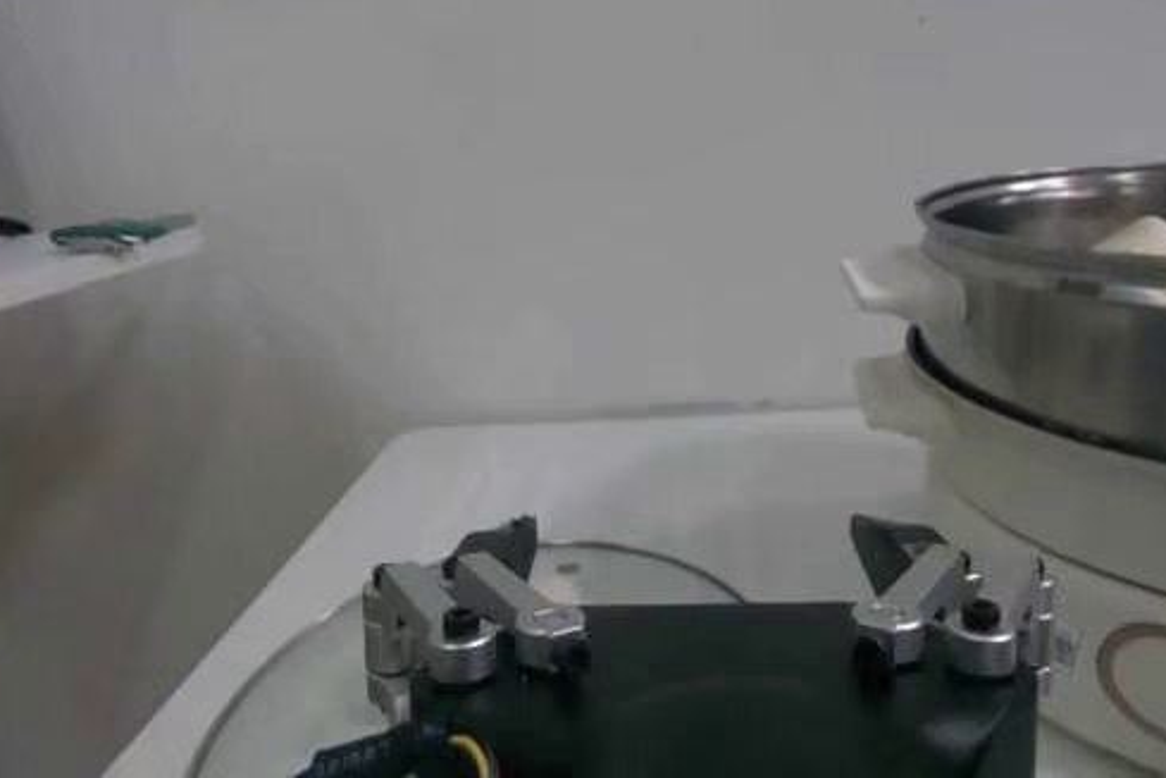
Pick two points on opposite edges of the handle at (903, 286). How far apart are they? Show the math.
Actual size ≈ 4.8 cm
Opposite edges: (850, 286), (962, 286)
Size in the image = 962 - 850 = 112 px
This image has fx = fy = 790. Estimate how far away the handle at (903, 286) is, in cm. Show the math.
Depth = focal length × actual size / size in the image = 790 × 4.8 / 112 = 33.9 cm
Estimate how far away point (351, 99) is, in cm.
65.7
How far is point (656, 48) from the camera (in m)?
0.629
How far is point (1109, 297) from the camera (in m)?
0.270
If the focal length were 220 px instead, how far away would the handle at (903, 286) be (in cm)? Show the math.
Depth = focal length × actual size / size in the image = 220 × 4.8 / 112 = 9.4 cm
